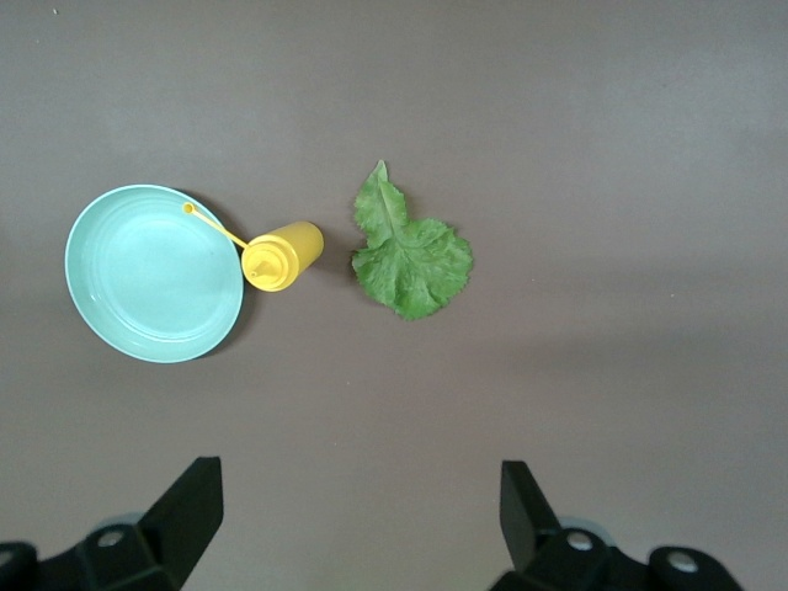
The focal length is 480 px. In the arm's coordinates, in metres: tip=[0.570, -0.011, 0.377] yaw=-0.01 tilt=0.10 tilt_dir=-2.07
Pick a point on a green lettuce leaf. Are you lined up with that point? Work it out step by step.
Green lettuce leaf: pixel (414, 264)
Where the gripper would land: (399, 283)
Gap right in the image ≈ 0.017 m
Gap up in the image ≈ 0.022 m
Image right, in the arm's axes = (cos(yaw), sin(yaw)) = (cos(-0.01), sin(-0.01)) = (1.000, -0.010)
Image up, in the arm's axes = (-sin(yaw), cos(yaw)) = (0.010, 1.000)
Move = gap right × image right + gap up × image up = 0.017 × (1.000, -0.010) + 0.022 × (0.010, 1.000) = (0.017, 0.022) m
Goal = tip + move = (0.570, -0.011) + (0.017, 0.022) = (0.587, 0.011) m
Length of the move = √(0.017² + 0.022²) = 0.028 m
Lined up (within 0.02 m)? 0.028 ≥ 0.02, so no
